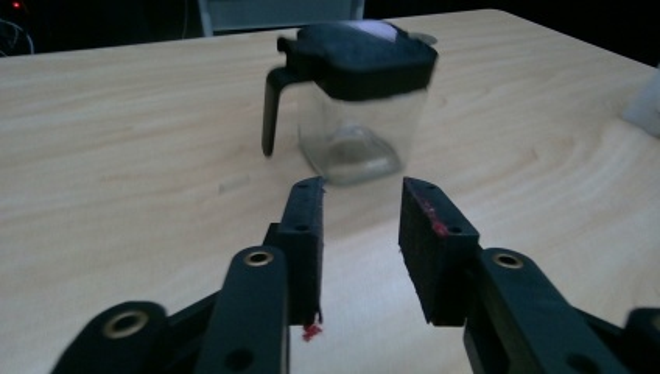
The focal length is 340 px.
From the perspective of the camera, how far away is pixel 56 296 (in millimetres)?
165

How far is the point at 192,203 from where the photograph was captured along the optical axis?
0.22 m

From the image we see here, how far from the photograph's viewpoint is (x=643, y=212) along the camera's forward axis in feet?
0.78

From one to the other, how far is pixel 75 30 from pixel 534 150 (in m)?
1.69

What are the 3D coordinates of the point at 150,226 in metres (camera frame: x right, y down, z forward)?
(-0.107, 0.023, 0.200)

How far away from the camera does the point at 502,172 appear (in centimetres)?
26.1

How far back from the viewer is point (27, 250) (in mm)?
183

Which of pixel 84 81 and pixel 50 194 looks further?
pixel 84 81

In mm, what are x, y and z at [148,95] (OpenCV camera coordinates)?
(-166, -84, 307)

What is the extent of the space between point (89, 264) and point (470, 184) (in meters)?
0.25

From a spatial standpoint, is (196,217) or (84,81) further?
(84,81)

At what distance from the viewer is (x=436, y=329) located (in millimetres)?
167

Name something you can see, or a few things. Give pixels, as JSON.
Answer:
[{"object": "jug", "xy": [354, 100]}]

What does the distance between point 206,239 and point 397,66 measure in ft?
0.47

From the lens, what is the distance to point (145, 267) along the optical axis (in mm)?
181

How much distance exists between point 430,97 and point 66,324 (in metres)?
0.33

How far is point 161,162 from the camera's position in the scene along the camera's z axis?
0.24m

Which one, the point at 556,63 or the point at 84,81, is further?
the point at 556,63
